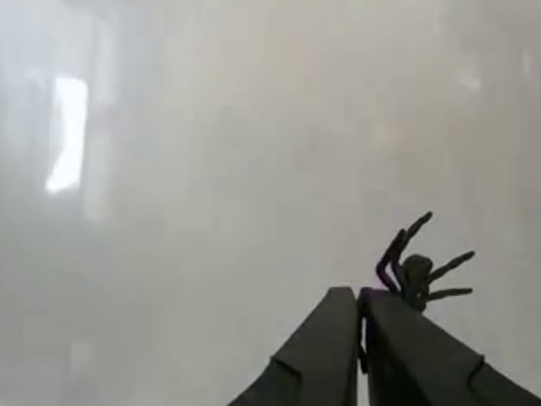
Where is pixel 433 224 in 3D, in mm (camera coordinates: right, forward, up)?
(64, 220, -9)

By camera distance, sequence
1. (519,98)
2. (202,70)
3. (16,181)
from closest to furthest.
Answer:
(16,181) < (202,70) < (519,98)

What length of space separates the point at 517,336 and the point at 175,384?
0.510 feet

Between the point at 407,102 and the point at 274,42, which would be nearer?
the point at 274,42

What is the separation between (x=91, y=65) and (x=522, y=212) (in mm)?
186

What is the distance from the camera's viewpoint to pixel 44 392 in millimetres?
157

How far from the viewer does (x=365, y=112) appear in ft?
0.67

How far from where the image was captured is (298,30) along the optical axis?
19.1 cm

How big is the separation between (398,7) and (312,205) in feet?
0.27

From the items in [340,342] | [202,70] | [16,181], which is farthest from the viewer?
[202,70]

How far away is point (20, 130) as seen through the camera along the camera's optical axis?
0.504 ft

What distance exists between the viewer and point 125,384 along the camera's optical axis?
0.17m

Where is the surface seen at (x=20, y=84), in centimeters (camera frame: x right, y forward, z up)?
(-6.5, 15.3, 3.1)

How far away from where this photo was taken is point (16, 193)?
0.15 metres

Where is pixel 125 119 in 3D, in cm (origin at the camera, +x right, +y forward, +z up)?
(-4.1, 16.6, 2.4)

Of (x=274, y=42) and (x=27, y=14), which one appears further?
(x=274, y=42)

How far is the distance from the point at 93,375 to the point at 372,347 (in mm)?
102

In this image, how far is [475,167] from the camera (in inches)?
9.06

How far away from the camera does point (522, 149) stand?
0.798 feet

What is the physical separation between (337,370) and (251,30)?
0.14 meters

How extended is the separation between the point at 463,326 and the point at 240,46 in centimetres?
14.2

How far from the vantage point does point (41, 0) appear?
6.12 inches

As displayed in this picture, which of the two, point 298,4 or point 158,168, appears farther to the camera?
point 298,4
